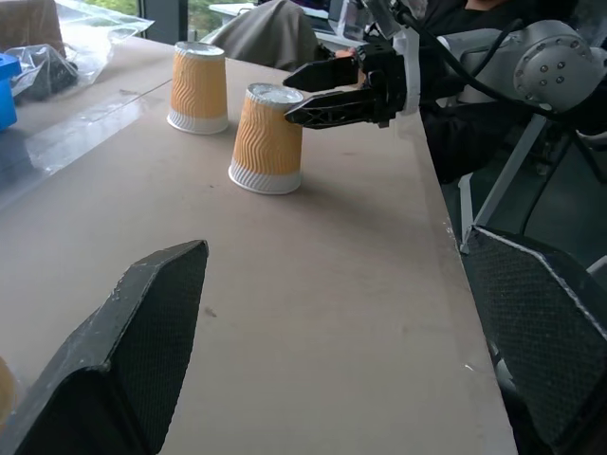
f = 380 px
Judging by the image, how wide do you think the paper cup @ [199, 99] is?
A) 3 cm
B) 2 cm
C) 6 cm
C)

Determine the length of the paper cup @ [199, 99].
A) 9 cm
B) 19 cm
A)

From where this photo was taken, how far away is the paper cup @ [199, 99]?
A) 10 cm
B) 20 cm
C) 41 cm
D) 80 cm
C)

